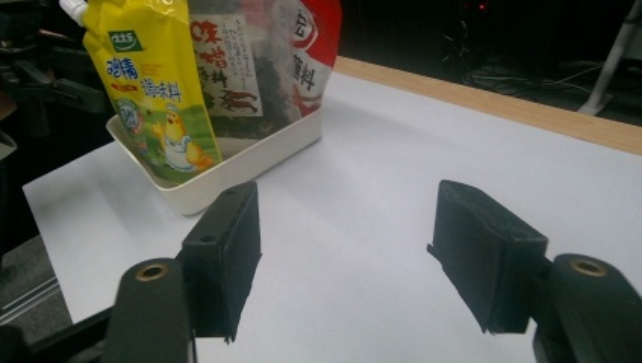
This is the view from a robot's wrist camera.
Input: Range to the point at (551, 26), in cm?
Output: 145.9 cm.
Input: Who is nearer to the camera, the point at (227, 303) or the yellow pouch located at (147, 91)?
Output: The point at (227, 303).
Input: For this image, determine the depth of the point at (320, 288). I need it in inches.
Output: 11.3 in.
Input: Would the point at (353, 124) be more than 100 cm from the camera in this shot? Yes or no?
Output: No.
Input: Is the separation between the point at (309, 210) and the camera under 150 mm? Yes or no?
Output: No.
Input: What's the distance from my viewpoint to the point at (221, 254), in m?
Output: 0.068 m.
